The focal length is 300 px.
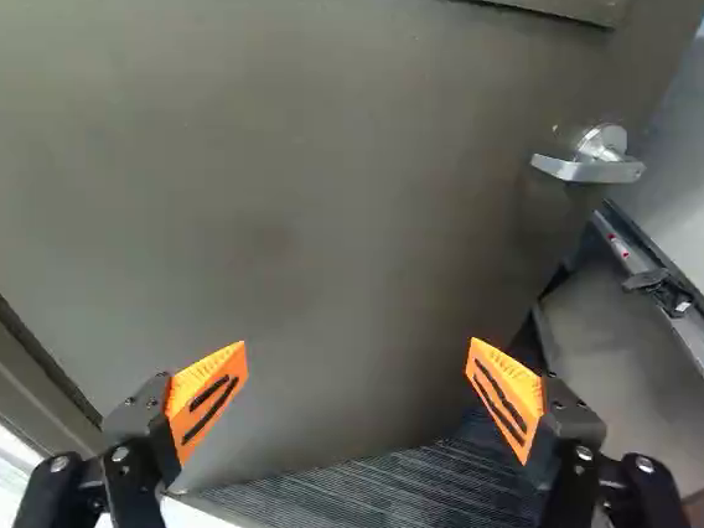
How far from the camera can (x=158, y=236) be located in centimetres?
37.4

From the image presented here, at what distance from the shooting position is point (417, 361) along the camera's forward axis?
25.91 inches

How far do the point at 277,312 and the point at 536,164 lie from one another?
442 millimetres

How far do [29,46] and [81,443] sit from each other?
0.69m

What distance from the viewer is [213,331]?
486 millimetres

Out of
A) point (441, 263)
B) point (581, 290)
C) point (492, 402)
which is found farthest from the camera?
point (581, 290)

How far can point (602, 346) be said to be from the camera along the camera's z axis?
105.3cm

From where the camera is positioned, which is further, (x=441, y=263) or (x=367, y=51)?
(x=441, y=263)

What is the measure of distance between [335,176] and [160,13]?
210 mm

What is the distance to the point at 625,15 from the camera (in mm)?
328

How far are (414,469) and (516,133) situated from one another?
1.01 metres

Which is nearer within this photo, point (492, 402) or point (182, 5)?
point (492, 402)

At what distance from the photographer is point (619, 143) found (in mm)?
414

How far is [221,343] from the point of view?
1.658ft

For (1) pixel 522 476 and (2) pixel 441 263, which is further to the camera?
(1) pixel 522 476

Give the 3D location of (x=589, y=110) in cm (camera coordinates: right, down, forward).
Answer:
(30.9, -20.0, 39.0)

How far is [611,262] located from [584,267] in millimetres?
159

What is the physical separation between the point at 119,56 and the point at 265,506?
3.517ft

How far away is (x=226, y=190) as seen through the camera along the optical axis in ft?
1.17

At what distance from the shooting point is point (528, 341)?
136.3cm

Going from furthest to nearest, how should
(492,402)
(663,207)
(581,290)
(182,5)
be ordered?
(581,290)
(663,207)
(182,5)
(492,402)

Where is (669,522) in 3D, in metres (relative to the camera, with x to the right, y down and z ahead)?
(0.092, 0.075, 0.076)

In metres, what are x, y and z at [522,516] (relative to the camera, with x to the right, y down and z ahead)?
(0.522, 0.773, 0.848)
